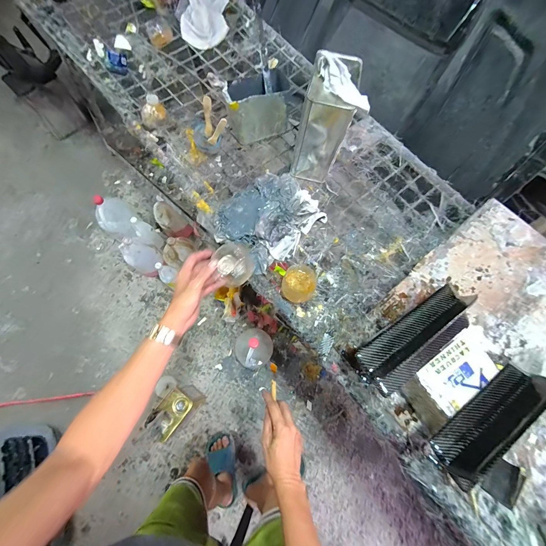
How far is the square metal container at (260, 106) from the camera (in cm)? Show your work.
Endpoints: (259, 73), (259, 141)
Actual size ≈ 19.7 cm
Size in the image = 141 - 73 = 68 px
Focal length ≈ 280 px
Depth = focal length · actual size / size in the image = 280 · 19.7 / 68 = 81.1 cm
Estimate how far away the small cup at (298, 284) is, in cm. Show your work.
Endpoints: (299, 264), (299, 304)
Actual size ≈ 9.7 cm
Size in the image = 304 - 264 = 40 px
Depth = focal length · actual size / size in the image = 280 · 9.7 / 40 = 67.9 cm
